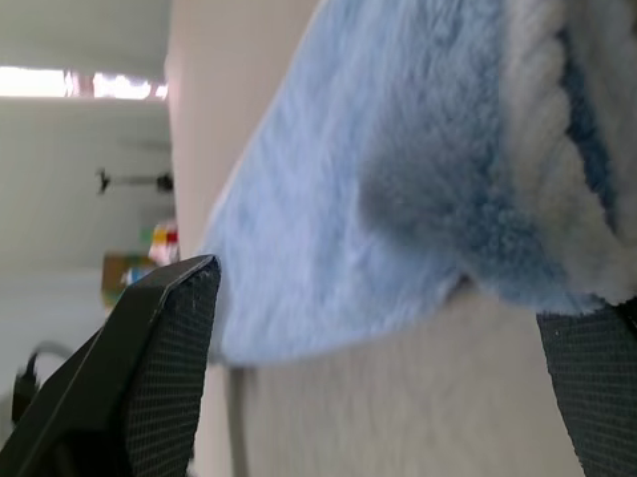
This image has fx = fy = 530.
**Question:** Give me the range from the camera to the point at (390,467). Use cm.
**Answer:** 15.3cm

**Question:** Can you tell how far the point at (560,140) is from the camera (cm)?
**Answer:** 6.6cm

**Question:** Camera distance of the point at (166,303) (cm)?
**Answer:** 7.3cm

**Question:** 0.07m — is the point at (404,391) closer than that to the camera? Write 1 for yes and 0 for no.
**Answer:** 0

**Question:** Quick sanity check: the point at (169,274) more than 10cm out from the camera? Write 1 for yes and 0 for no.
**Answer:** 0

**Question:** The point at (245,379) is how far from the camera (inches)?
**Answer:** 12.1in

